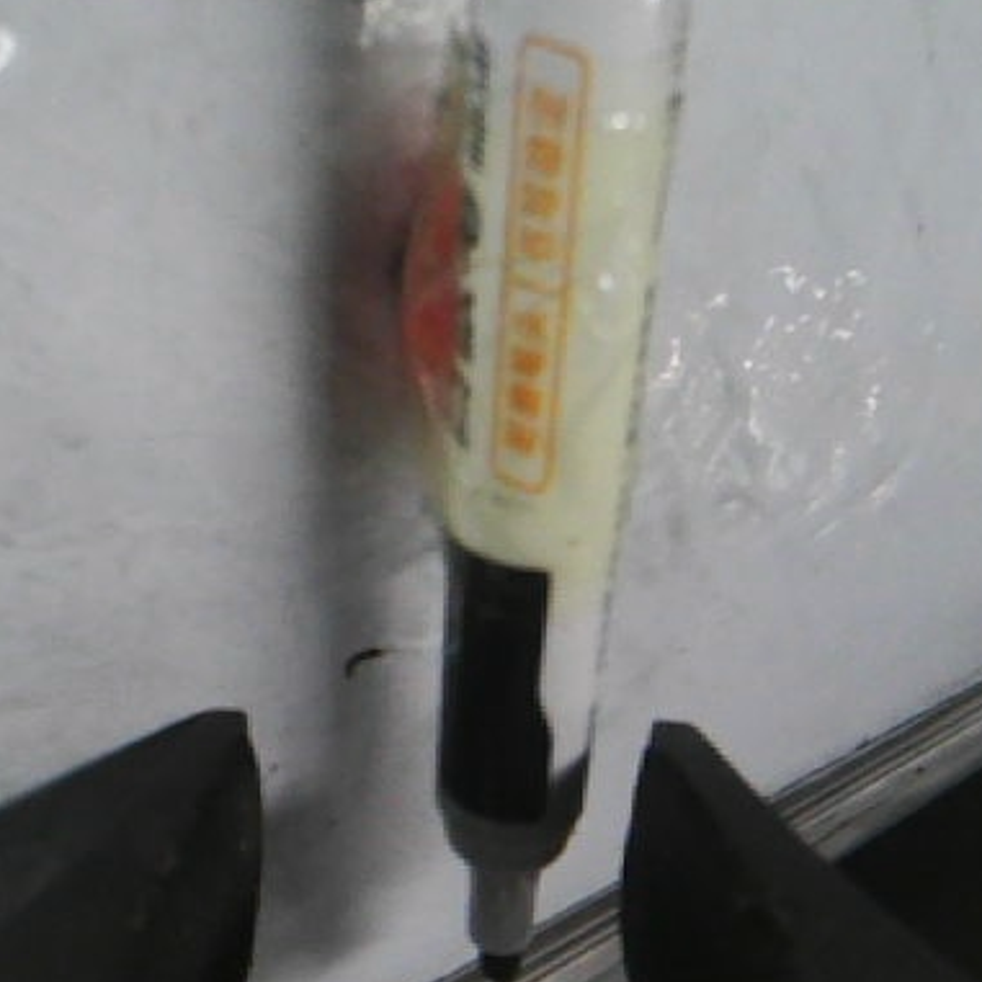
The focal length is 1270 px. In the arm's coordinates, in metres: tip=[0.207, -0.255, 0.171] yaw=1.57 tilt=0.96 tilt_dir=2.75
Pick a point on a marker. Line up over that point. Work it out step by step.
Marker: at (560, 269)
Where the gripper would land: (440, 810)
Offset right in the image ≈ -0.018 m (measured in the arm's xy plane; from this camera angle, the point appears right of the landing spot)
Offset up in the image ≈ 0.026 m
Image right, in the arm's axes = (cos(yaw), sin(yaw)) = (cos(1.57), sin(1.57)) = (0.001, 1.000)
Image up, in the arm's axes = (-sin(yaw), cos(yaw)) = (-1.000, 0.001)
Move = offset right × image right + offset up × image up = -0.018 × (0.001, 1.000) + 0.026 × (-1.000, 0.001) = (-0.026, -0.018) m
New position = tip + move = (0.207, -0.255) + (-0.026, -0.018) = (0.181, -0.273) m
Distance to move = √((-0.026)² + (-0.018)²) = 0.032 m
Lined up already (within 0.02 m)? 0.032 ≥ 0.02, so no
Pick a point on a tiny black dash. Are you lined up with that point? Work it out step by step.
Tiny black dash: at (367, 655)
Where the gripper would land: (440, 810)
Offset right in the image ≈ 0.000 m
Offset up in the image ≈ 0.019 m
Image right, in the arm's axes = (cos(yaw), sin(yaw)) = (cos(1.57), sin(1.57)) = (0.001, 1.000)
Image up, in the arm's axes = (-sin(yaw), cos(yaw)) = (-1.000, 0.001)
Move = offset right × image right + offset up × image up = 0.000 × (0.001, 1.000) + 0.019 × (-1.000, 0.001) = (-0.019, 0.000) m
New position = tip + move = (0.207, -0.255) + (-0.019, 0.000) = (0.188, -0.255) m
Distance to move = √((-0.019)² + 0.000²) = 0.019 m
Lined up (within 0.02 m)? 0.019 < 0.02, so yes
